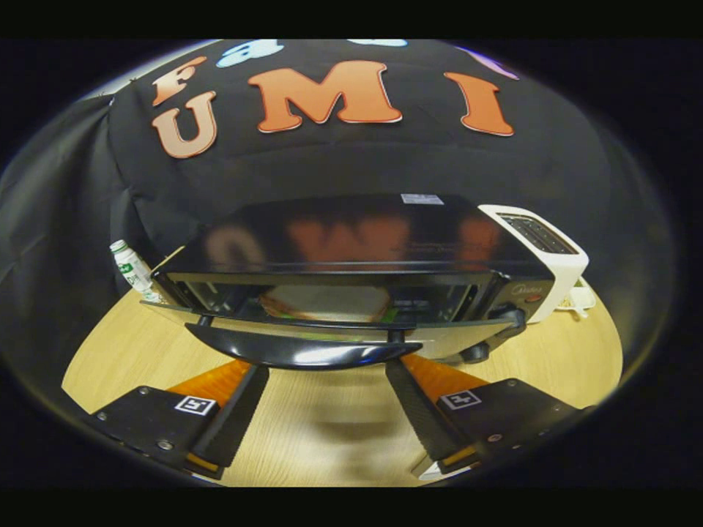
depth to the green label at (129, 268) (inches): 15.7
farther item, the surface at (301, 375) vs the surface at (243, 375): surface at (301, 375)
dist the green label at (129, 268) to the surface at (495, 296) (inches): 27.4
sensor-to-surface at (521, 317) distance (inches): 6.6
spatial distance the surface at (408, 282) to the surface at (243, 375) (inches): 5.1
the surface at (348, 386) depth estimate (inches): 10.9
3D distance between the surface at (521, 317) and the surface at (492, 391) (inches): 5.1
